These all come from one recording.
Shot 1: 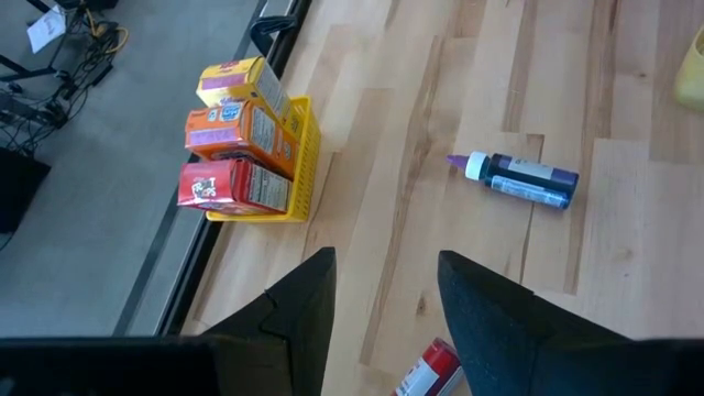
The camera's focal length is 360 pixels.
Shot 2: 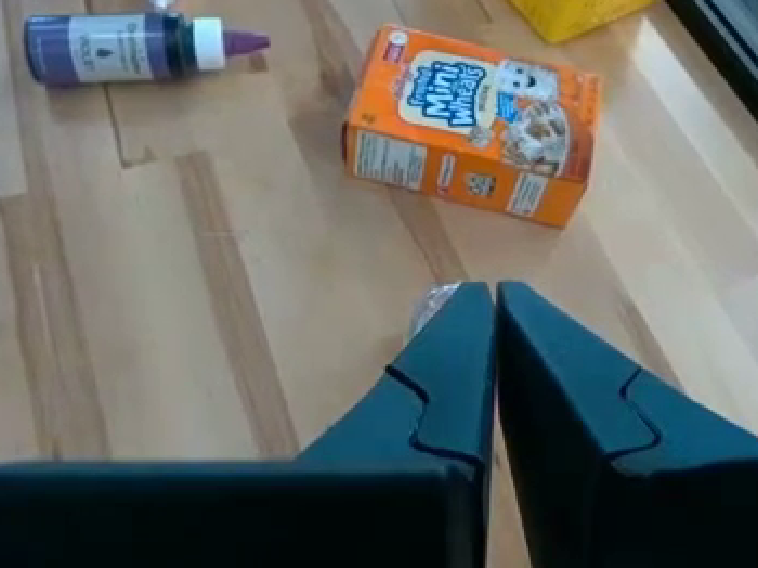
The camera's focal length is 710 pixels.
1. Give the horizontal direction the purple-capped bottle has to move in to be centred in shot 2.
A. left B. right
B.
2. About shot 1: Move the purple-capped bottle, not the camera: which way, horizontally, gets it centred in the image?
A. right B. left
B.
